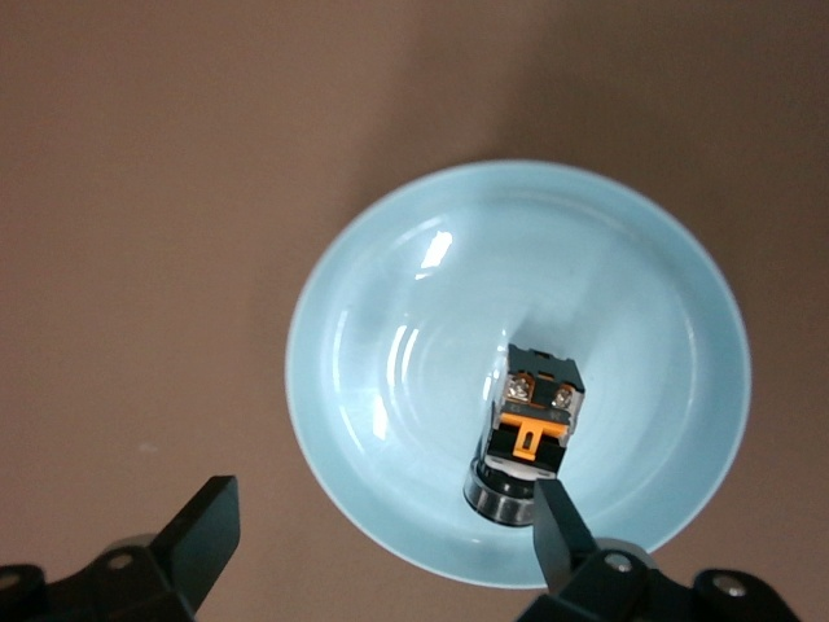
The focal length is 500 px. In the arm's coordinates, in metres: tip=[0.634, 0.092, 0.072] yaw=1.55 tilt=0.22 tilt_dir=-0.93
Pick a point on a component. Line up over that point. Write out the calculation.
Component: pixel (527, 433)
Going straight down, the gripper lands at: (421, 421)
Offset right in the image ~ 0.046 m
Offset up in the image ~ 0.010 m (measured in the arm's xy plane; from this camera angle, the point appears below the landing spot)
Image right, in the arm's axes = (cos(yaw), sin(yaw)) = (cos(1.55), sin(1.55)) = (0.021, 1.000)
Image up, in the arm's axes = (-sin(yaw), cos(yaw)) = (-1.000, 0.021)
Move = offset right * image right + offset up * image up = 0.046 * (0.021, 1.000) + 0.010 * (-1.000, 0.021) = (-0.009, 0.046) m
Target = tip + move = (0.634, 0.092) + (-0.009, 0.046) = (0.625, 0.138) m
Length of the move = sqrt((-0.009)**2 + 0.046**2) = 0.047 m
Lined up already (within 0.02 m)? 0.047 >= 0.02, so no
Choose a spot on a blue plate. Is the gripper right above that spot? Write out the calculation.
Blue plate: pixel (479, 258)
Going straight down, the gripper lands at: (421, 421)
Offset right in the image ~ 0.025 m
Offset up in the image ~ 0.074 m
Image right, in the arm's axes = (cos(yaw), sin(yaw)) = (cos(1.55), sin(1.55)) = (0.021, 1.000)
Image up, in the arm's axes = (-sin(yaw), cos(yaw)) = (-1.000, 0.021)
Move = offset right * image right + offset up * image up = 0.025 * (0.021, 1.000) + 0.074 * (-1.000, 0.021) = (-0.073, 0.027) m
Target = tip + move = (0.634, 0.092) + (-0.073, 0.027) = (0.561, 0.119) m
Length of the move = sqrt((-0.073)**2 + 0.027**2) = 0.078 m
Lined up (within 0.02 m)? 0.078 >= 0.02, so no
